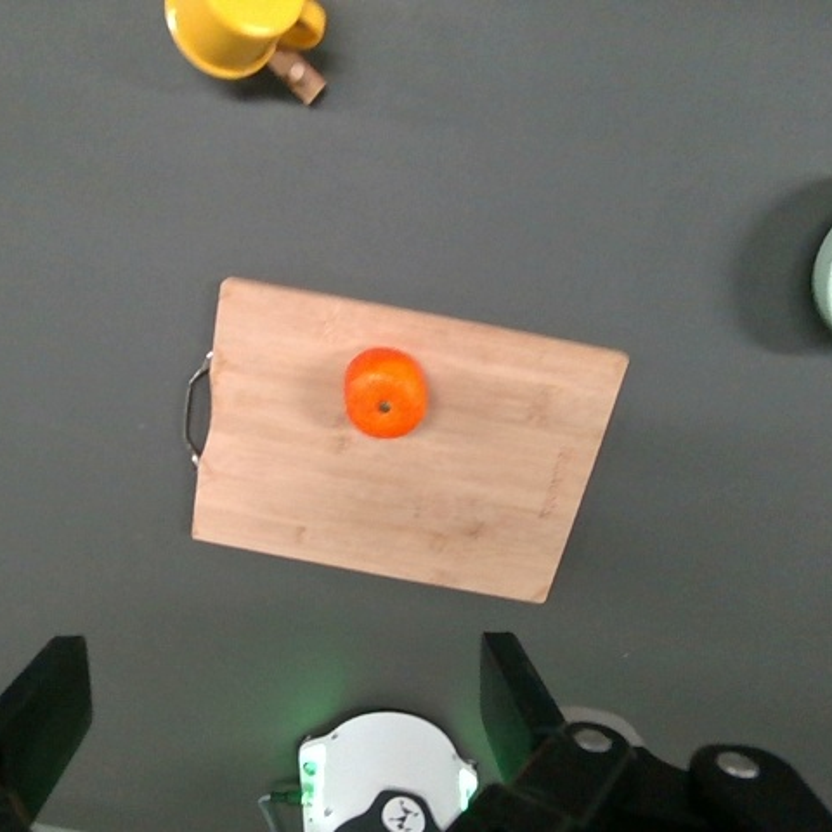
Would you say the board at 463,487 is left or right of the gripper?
Right.

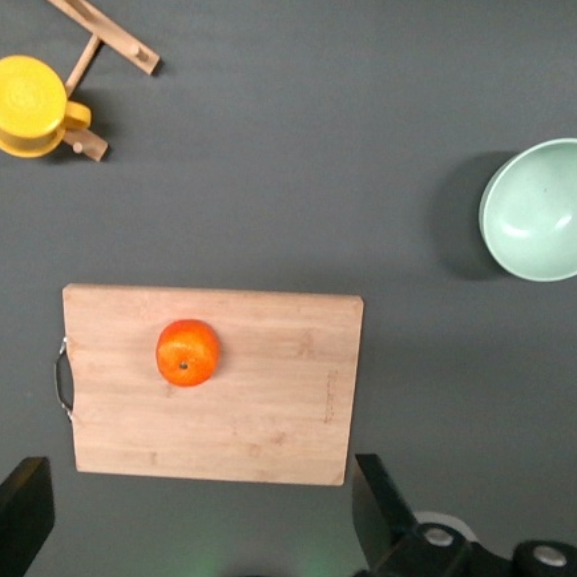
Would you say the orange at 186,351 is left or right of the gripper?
Left.

